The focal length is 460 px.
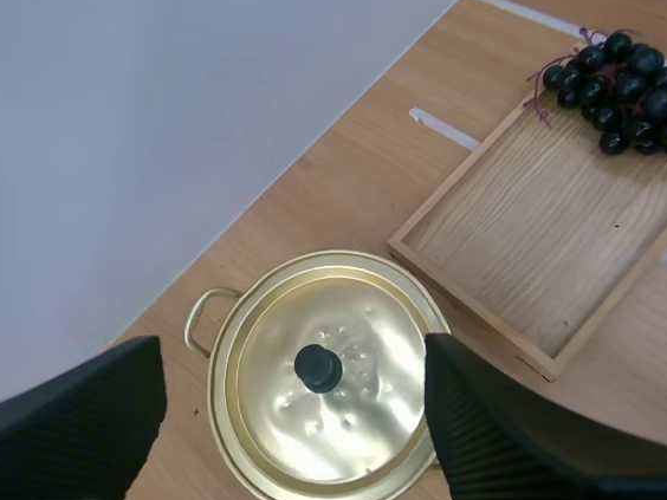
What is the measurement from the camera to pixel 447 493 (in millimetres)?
324

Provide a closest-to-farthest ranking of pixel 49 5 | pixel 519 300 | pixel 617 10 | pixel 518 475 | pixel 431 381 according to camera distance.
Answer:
pixel 518 475 → pixel 431 381 → pixel 49 5 → pixel 519 300 → pixel 617 10

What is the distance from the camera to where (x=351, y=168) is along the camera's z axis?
1.492 ft

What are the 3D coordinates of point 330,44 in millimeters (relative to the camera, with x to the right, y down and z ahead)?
(-3, -188, 415)

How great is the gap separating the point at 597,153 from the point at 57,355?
500mm

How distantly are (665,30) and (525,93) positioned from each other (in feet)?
0.463

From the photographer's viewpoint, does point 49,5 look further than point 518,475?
Yes

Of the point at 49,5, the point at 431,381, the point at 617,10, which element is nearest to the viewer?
the point at 431,381

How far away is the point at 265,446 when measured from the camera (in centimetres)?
30.2

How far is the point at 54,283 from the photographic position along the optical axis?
0.365 meters

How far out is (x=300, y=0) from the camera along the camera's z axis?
363mm

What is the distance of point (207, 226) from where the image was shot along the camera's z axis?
44.7cm

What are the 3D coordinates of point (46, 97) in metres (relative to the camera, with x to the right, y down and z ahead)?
(-0.174, -0.093, 0.277)

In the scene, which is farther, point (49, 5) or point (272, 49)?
point (272, 49)

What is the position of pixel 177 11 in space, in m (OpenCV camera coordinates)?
(-0.103, -0.158, 0.300)

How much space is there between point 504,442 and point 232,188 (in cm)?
40.0

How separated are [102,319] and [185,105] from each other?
0.698 feet

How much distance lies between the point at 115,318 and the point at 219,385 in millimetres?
171

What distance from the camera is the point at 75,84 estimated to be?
28.3 cm

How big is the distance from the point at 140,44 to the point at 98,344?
284 millimetres

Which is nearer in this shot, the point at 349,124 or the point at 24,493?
the point at 24,493

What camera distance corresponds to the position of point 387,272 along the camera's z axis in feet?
1.049

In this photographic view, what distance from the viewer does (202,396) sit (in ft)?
1.320
